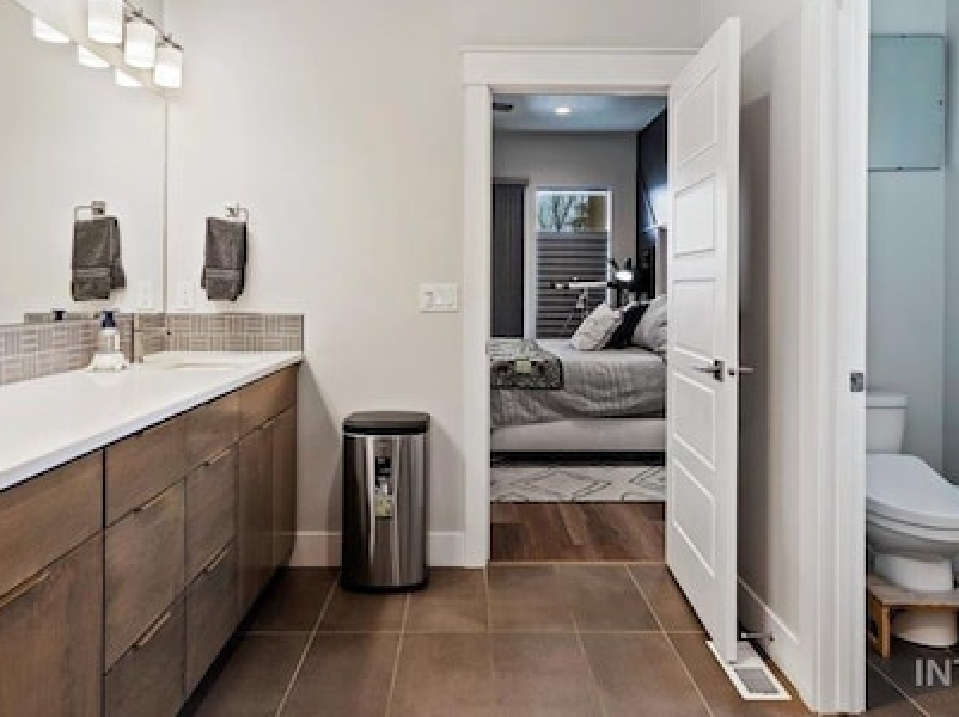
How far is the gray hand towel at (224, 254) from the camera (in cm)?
312.9
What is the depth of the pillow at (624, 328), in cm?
543.8
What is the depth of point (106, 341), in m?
2.586
